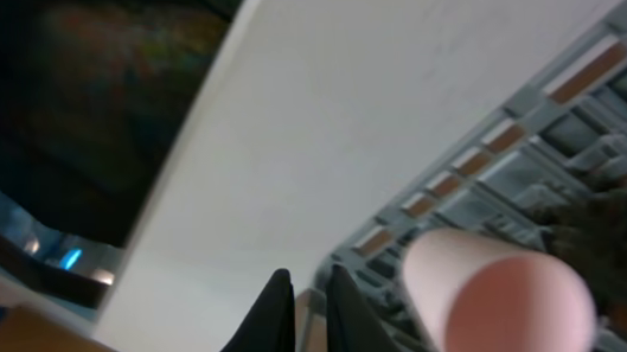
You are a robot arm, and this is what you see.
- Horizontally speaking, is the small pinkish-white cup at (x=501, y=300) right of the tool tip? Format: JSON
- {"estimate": true}
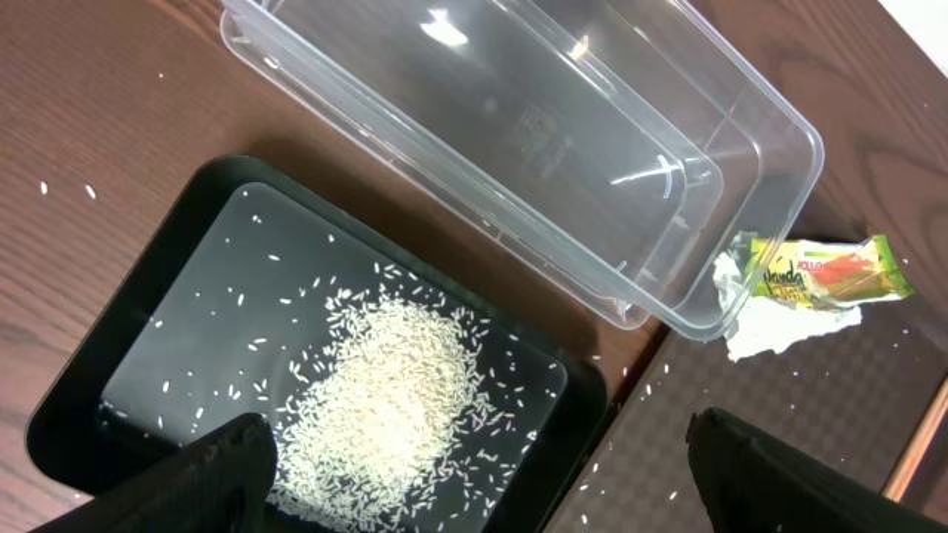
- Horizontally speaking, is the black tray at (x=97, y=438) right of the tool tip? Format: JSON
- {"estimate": false}
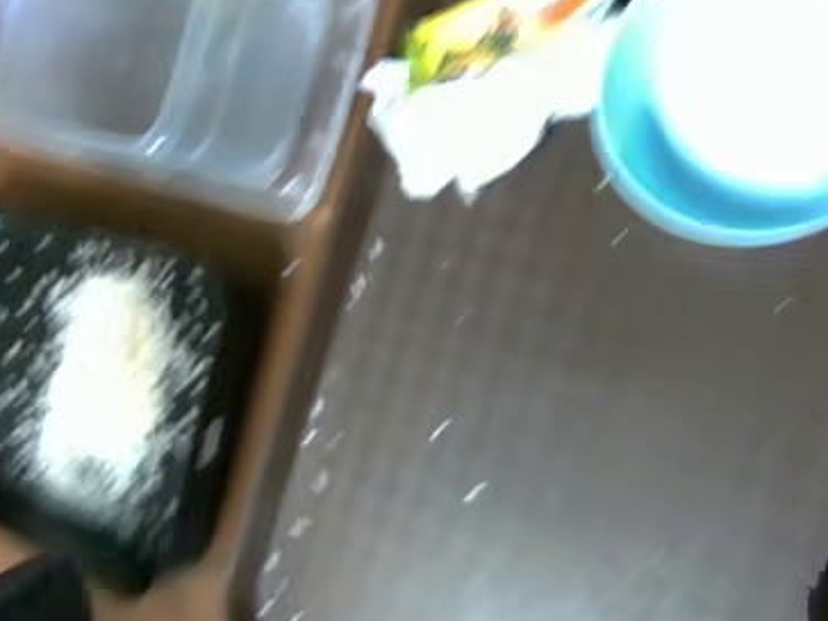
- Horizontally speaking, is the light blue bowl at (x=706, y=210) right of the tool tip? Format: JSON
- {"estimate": true}
